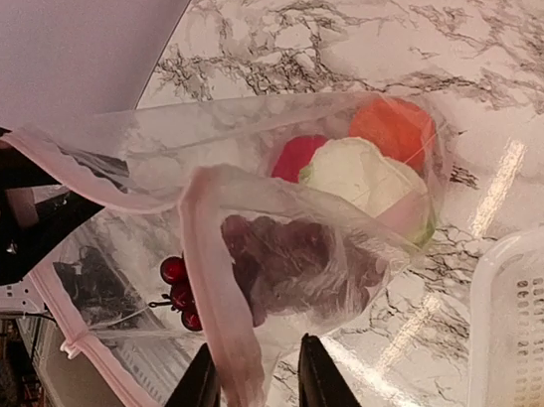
Operator: If the camera had to dodge the orange fruit located at (393,123), which way should it dodge, right or left?
Robot: left
Operator: If this photo were cut into a left photo and a right photo, which one, left or right, would the basket located at (523,353) mostly fit into?
Robot: right
